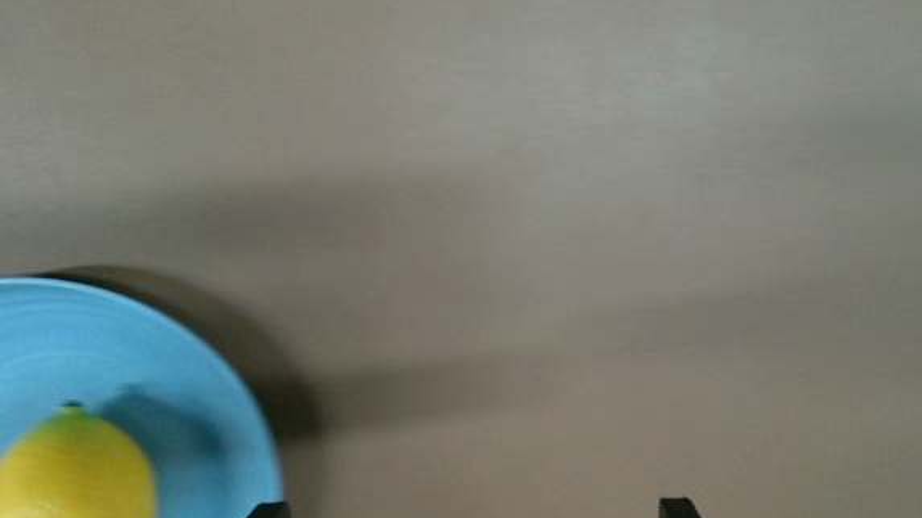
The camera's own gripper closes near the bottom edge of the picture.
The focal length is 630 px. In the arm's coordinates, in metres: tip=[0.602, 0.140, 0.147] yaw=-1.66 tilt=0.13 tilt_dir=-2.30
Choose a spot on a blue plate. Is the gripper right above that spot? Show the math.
Blue plate: at (200, 382)
Where the gripper would land: (460, 341)
Offset right in the image ≈ -0.123 m
Offset up in the image ≈ -0.011 m
Image right, in the arm's axes = (cos(yaw), sin(yaw)) = (cos(-1.66), sin(-1.66)) = (-0.089, -0.996)
Image up, in the arm's axes = (-sin(yaw), cos(yaw)) = (0.996, -0.089)
Move = offset right * image right + offset up * image up = -0.123 * (-0.089, -0.996) + (-0.011) * (0.996, -0.089) = (0.000, 0.123) m
New position = tip + move = (0.602, 0.140) + (0.000, 0.123) = (0.602, 0.263) m
Distance to move = sqrt(0.000^2 + 0.123^2) = 0.123 m
Lined up (within 0.02 m)? 0.123 >= 0.02, so no
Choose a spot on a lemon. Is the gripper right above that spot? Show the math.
Lemon: at (73, 513)
Where the gripper would land: (460, 341)
Offset right in the image ≈ -0.159 m
Offset up in the image ≈ -0.046 m
Image right, in the arm's axes = (cos(yaw), sin(yaw)) = (cos(-1.66), sin(-1.66)) = (-0.089, -0.996)
Image up, in the arm's axes = (-sin(yaw), cos(yaw)) = (0.996, -0.089)
Move = offset right * image right + offset up * image up = -0.159 * (-0.089, -0.996) + (-0.046) * (0.996, -0.089) = (-0.032, 0.162) m
New position = tip + move = (0.602, 0.140) + (-0.032, 0.162) = (0.570, 0.302) m
Distance to move = sqrt((-0.032)^2 + 0.162^2) = 0.165 m
Lined up (within 0.02 m)? 0.165 >= 0.02, so no
